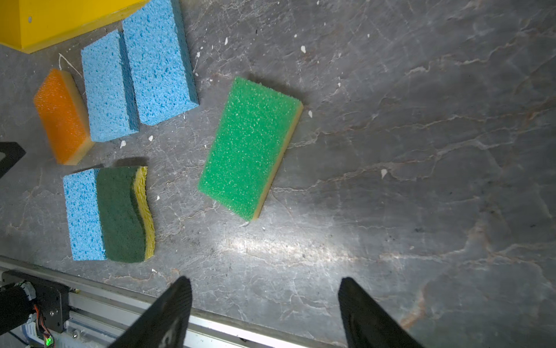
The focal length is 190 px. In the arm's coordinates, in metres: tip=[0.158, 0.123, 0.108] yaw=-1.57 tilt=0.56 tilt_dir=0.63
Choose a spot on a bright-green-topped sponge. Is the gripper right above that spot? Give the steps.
Bright-green-topped sponge: pixel (250, 147)
Where the gripper would land: (300, 227)
Gap right in the picture: about -0.043 m
Gap up in the picture: about 0.072 m
Picture right, in the arm's axes = (cos(yaw), sin(yaw)) = (cos(-1.57), sin(-1.57)) = (0.001, -1.000)
Picture up, in the arm's axes = (-sin(yaw), cos(yaw)) = (1.000, 0.001)
Move = gap right * picture right + gap up * picture up = -0.043 * (0.001, -1.000) + 0.072 * (1.000, 0.001) = (0.072, 0.043) m
Goal = tip + move = (0.158, 0.123) + (0.072, 0.043) = (0.230, 0.166) m
Distance to move = sqrt(0.072^2 + 0.043^2) = 0.084 m
Lined up (within 0.02 m)? 0.084 >= 0.02, so no
